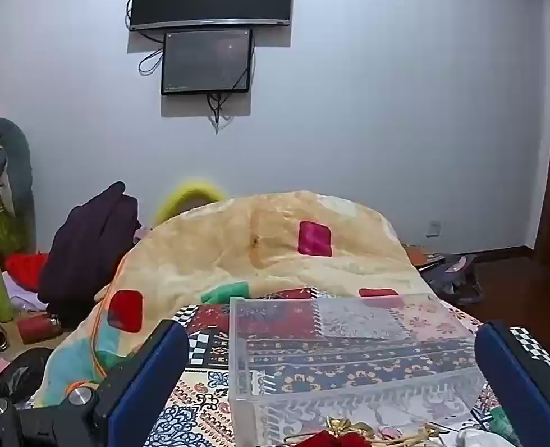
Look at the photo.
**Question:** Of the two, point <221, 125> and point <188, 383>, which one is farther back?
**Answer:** point <221, 125>

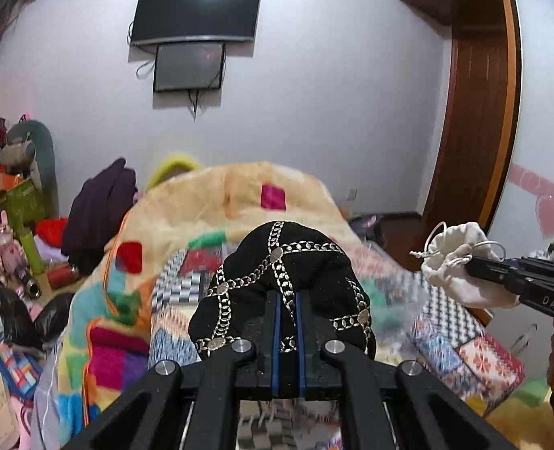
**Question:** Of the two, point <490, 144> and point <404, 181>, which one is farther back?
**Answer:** point <404, 181>

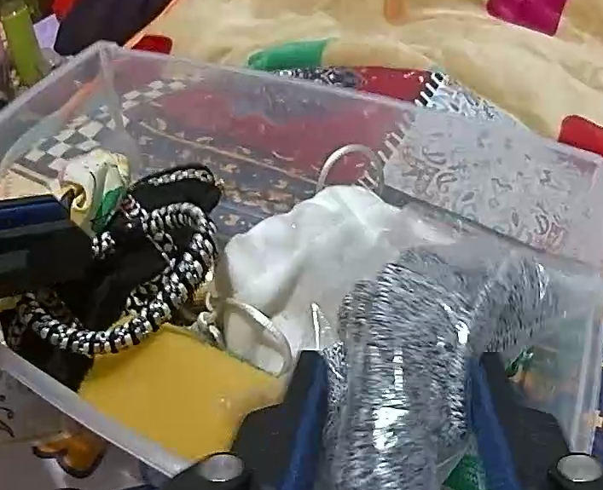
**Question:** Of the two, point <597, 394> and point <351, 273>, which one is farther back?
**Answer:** point <351, 273>

